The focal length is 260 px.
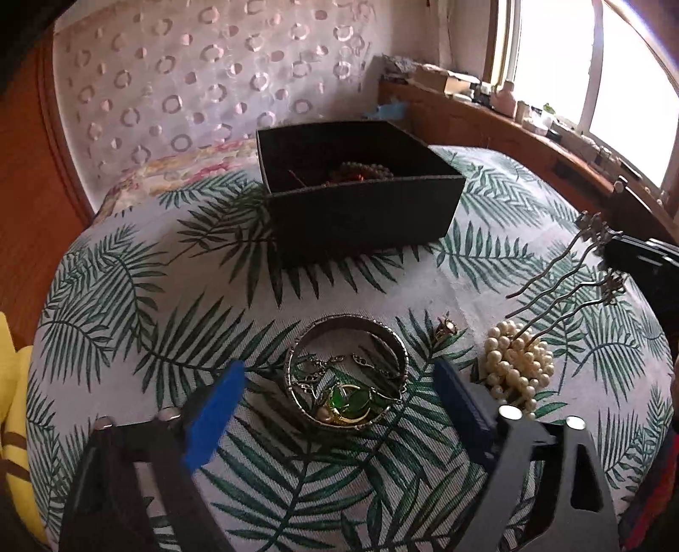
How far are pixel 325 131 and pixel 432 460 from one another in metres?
0.259

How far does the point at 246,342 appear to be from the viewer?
0.443 feet

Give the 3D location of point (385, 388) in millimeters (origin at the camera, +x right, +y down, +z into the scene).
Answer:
(23, 49, 122)

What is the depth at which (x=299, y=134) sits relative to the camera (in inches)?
8.10

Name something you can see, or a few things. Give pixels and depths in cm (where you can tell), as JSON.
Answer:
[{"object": "metal hair comb", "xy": [600, 235]}, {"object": "silver bangle", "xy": [348, 378]}, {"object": "black box", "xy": [361, 204], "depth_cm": 14.3}]

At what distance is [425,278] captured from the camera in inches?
6.55

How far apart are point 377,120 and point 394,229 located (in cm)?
13.4

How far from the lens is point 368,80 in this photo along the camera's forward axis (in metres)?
1.592

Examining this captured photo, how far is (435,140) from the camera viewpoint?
1.443m

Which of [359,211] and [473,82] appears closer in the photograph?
[359,211]

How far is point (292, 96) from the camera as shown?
1.526 m

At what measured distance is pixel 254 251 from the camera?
0.586 feet

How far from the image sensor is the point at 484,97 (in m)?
1.187

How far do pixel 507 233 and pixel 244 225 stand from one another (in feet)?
0.767

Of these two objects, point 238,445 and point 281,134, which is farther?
point 281,134

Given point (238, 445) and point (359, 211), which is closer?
point (238, 445)

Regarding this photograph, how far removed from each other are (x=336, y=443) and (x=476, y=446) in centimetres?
6.5

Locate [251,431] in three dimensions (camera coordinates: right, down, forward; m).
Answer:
(-0.042, 0.067, 0.106)
